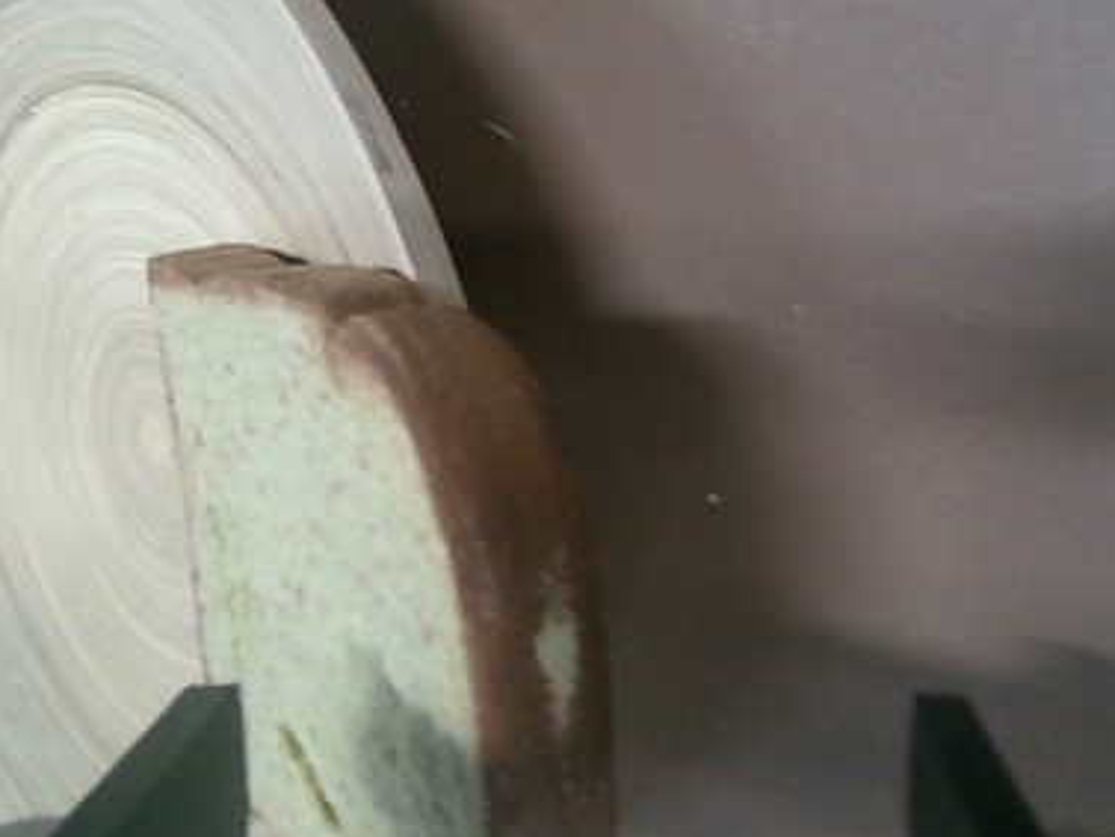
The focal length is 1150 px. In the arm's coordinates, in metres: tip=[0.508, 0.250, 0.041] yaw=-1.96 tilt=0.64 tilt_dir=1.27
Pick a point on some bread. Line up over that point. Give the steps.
Bread: pixel (377, 598)
Spot straight below the gripper: (588, 725)
Gap right in the picture ≈ -0.017 m
Gap up in the picture ≈ 0.023 m
Picture right, in the arm's axes = (cos(yaw), sin(yaw)) = (cos(-1.96), sin(-1.96)) = (-0.379, -0.925)
Picture up, in the arm's axes = (-sin(yaw), cos(yaw)) = (0.925, -0.379)
Move = gap right × picture right + gap up × picture up = -0.017 × (-0.379, -0.925) + 0.023 × (0.925, -0.379) = (0.028, 0.007) m
Goal = tip + move = (0.508, 0.250) + (0.028, 0.007) = (0.536, 0.257) m
Distance to move = √(0.028² + 0.007²) = 0.029 m
Already lined up (within 0.02 m)? 0.029 ≥ 0.02, so no
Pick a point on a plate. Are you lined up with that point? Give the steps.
Plate: pixel (4, 187)
Spot straight below the gripper: (588, 725)
Gap right in the picture ≈ -0.220 m
Gap up in the picture ≈ 0.069 m
Picture right, in the arm's axes = (cos(yaw), sin(yaw)) = (cos(-1.96), sin(-1.96)) = (-0.379, -0.925)
Picture up, in the arm's axes = (-sin(yaw), cos(yaw)) = (0.925, -0.379)
Move = gap right × picture right + gap up × picture up = -0.220 × (-0.379, -0.925) + 0.069 × (0.925, -0.379) = (0.147, 0.177) m
Goal = tip + move = (0.508, 0.250) + (0.147, 0.177) = (0.655, 0.427) m
Distance to move = √(0.147² + 0.177²) = 0.230 m
Lined up (within 0.02 m)? 0.230 ≥ 0.02, so no
